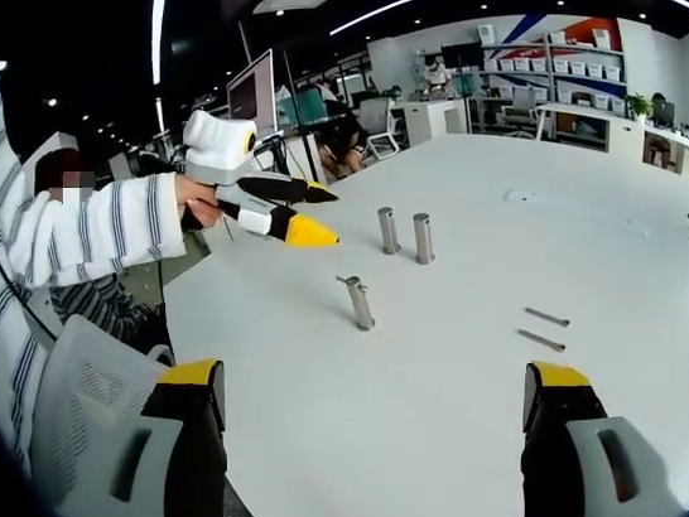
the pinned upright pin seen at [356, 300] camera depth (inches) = 9.9
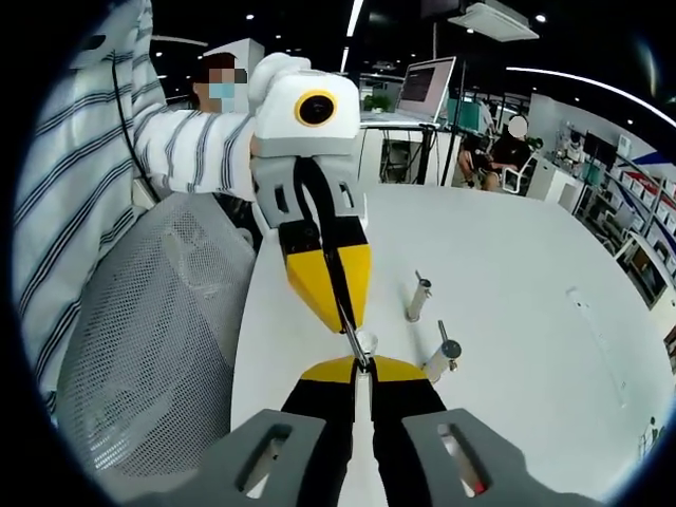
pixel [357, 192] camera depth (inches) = 6.1
